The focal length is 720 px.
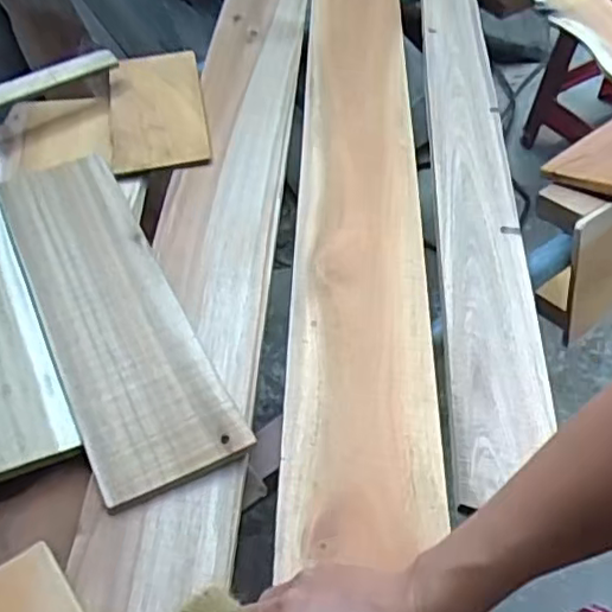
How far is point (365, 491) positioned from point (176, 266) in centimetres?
35.4

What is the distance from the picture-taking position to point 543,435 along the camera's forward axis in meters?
0.734

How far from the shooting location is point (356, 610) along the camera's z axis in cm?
43.1

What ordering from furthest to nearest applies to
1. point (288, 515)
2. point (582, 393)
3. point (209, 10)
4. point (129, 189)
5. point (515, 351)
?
point (209, 10)
point (582, 393)
point (129, 189)
point (515, 351)
point (288, 515)

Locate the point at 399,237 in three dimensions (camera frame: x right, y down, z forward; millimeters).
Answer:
(123, -90, 935)

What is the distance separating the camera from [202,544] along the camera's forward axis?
65.9cm

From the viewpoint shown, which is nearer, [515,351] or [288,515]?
[288,515]

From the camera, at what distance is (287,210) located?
1666 millimetres

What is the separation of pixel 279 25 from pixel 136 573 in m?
0.917

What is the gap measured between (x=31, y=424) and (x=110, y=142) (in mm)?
451

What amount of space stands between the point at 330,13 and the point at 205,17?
0.610 m

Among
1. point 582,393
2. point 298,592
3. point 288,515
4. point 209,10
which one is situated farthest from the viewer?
point 209,10

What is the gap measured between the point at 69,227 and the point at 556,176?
63.5cm

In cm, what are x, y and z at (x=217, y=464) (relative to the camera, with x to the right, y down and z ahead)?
(-8.4, 15.1, 69.8)

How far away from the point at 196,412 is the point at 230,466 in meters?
0.064

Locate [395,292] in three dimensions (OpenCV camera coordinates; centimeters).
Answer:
(10.8, -1.7, 86.2)

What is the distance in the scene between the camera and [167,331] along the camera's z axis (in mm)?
787

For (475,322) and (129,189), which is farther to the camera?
(129,189)

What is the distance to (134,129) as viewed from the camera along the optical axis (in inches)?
40.23

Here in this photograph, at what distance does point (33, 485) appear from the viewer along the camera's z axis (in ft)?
2.297

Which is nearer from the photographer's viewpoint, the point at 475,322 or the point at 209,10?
the point at 475,322

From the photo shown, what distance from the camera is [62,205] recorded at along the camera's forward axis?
92.5 centimetres

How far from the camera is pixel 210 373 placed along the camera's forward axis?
75.3 centimetres
